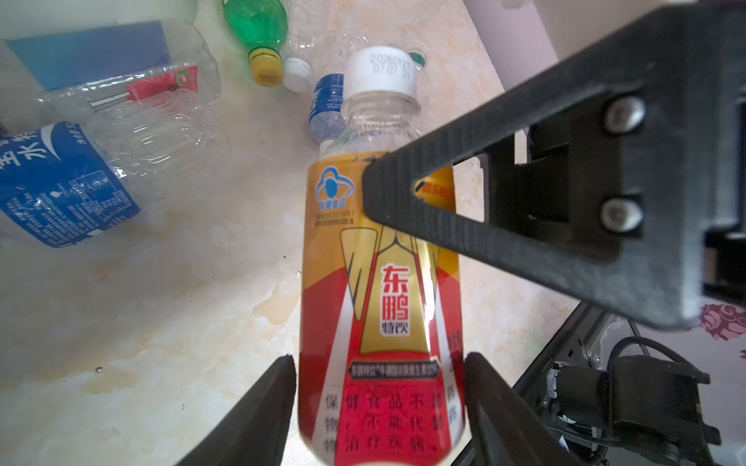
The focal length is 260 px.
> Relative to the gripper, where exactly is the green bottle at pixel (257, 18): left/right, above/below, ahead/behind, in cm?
left 11.4, up 14.0, forward 25.2
